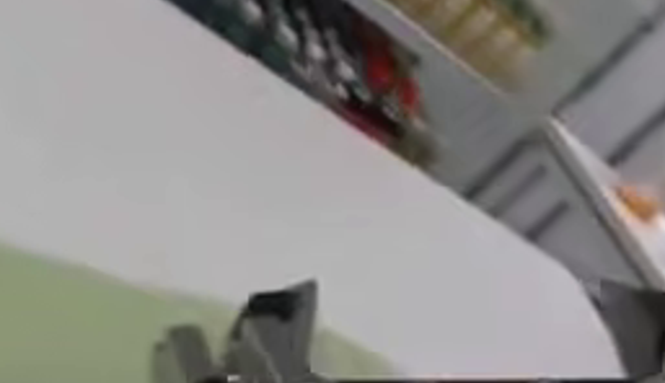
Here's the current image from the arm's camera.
[request] Camera distance of pixel (376,112) (metres)? Answer in JSON.
[reply] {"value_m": 1.605}
[request] If you measured straight from pixel (182,304) to pixel (141,319) with a ruler, what would you get (metres)? Answer in JSON.
[reply] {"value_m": 0.028}
[request] Compute the norm of the vector from pixel (376,112) to pixel (24,159). Use metres. Answer in JSON.
[reply] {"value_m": 1.270}
[request] How far away does pixel (451,32) sit from the point where this was shot (metres)? Answer in JSON.
[reply] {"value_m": 1.551}
